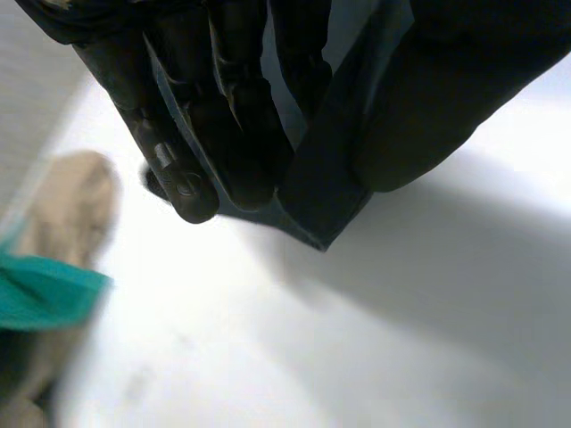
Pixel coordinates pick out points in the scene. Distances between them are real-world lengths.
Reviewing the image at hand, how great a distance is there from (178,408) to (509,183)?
22.4 centimetres

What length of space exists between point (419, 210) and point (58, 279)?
30.2 centimetres

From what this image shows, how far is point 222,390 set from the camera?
7.99 inches

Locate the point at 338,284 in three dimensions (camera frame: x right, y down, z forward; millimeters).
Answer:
(28, 36, 187)

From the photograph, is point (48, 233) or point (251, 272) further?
point (48, 233)

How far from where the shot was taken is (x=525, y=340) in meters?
0.14

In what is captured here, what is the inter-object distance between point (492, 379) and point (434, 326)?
2.9cm

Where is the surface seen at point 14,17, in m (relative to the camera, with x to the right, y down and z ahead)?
(-0.438, -0.323, 0.562)

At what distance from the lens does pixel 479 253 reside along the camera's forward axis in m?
0.16

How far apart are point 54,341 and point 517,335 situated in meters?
0.34

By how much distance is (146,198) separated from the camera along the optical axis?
31.7 centimetres

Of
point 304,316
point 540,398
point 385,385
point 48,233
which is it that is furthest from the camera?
point 48,233

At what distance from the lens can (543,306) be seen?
5.65 inches

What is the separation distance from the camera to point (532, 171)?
0.16 meters

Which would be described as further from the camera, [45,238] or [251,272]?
[45,238]

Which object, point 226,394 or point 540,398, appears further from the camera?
point 226,394

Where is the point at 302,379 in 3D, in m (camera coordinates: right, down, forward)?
(0.008, 0.083, 0.178)

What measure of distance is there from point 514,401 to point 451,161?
111 millimetres

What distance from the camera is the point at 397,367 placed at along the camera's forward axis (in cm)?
15.9

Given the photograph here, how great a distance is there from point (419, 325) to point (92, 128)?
1.635 feet

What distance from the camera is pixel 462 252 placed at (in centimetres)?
16.4

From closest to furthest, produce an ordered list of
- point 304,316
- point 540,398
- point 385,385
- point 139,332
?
point 540,398, point 385,385, point 304,316, point 139,332

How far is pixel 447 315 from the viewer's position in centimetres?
15.7
